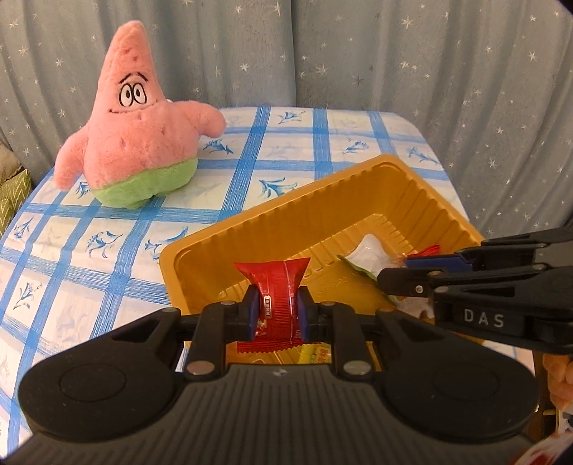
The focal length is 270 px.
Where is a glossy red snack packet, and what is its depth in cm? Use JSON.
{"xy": [277, 290], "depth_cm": 14.8}
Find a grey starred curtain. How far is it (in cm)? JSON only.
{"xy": [394, 54], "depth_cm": 45.0}
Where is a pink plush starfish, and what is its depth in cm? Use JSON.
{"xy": [139, 136], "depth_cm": 26.0}
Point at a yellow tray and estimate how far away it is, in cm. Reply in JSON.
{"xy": [250, 229], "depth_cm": 24.0}
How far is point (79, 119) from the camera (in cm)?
60.0
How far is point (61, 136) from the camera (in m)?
0.63
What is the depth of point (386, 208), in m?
0.30
